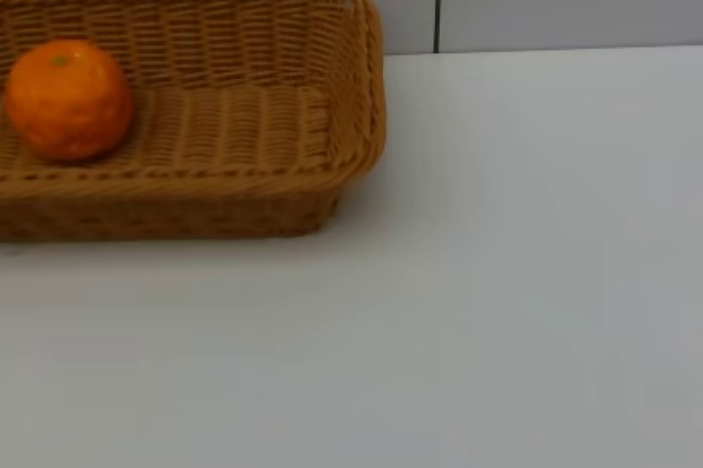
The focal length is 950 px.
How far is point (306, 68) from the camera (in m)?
0.63
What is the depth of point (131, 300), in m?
0.53
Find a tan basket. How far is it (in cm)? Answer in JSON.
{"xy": [311, 167], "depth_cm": 48.8}
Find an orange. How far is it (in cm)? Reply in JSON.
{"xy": [66, 98], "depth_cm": 55.7}
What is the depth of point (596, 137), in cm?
60.8
